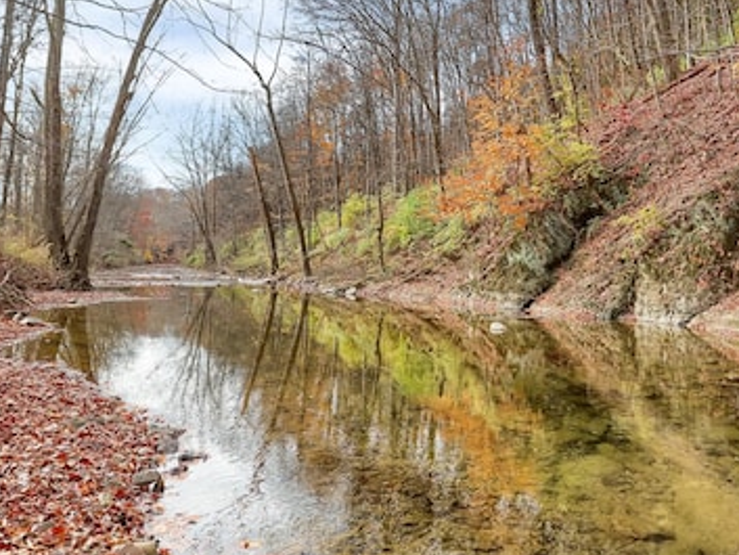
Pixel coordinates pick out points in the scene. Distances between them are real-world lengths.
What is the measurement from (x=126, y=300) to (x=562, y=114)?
16.6 m

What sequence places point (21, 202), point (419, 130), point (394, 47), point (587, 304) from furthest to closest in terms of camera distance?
point (21, 202)
point (419, 130)
point (394, 47)
point (587, 304)

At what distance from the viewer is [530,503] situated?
525cm

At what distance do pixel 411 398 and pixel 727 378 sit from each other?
14.6ft

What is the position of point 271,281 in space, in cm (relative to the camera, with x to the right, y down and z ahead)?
(-519, 13, 3750)

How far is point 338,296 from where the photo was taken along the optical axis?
28.6 meters

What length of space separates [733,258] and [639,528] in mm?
11008

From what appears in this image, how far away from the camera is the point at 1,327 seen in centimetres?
1379

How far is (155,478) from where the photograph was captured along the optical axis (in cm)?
614

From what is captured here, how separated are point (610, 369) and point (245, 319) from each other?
41.1 ft

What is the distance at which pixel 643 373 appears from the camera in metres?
9.58

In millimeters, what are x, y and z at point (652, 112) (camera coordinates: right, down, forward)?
(9487, -5536, 20608)

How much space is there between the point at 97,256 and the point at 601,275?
46.5m

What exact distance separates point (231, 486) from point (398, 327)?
444 inches

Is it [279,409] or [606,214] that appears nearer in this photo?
[279,409]

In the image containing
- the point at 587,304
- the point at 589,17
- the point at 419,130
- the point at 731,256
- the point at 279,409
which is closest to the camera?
the point at 279,409

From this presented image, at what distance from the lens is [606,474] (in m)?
5.71

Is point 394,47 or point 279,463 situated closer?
point 279,463

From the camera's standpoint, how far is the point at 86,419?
757 cm

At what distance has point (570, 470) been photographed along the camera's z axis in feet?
19.4

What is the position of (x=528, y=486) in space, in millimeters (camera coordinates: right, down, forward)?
(1376, 1777, 5630)

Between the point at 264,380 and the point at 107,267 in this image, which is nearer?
the point at 264,380

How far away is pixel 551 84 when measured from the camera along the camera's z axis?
21.9m
